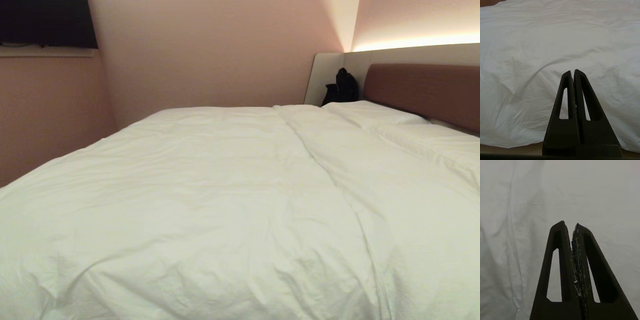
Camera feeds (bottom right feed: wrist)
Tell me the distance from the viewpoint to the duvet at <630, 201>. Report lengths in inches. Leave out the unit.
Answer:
16.3
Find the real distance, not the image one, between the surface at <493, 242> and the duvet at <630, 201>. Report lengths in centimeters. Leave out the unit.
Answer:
24.9
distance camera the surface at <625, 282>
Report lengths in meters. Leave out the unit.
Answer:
0.392
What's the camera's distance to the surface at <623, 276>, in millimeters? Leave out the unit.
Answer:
392
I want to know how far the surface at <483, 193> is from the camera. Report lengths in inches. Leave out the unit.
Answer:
16.5
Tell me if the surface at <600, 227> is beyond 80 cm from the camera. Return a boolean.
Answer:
false
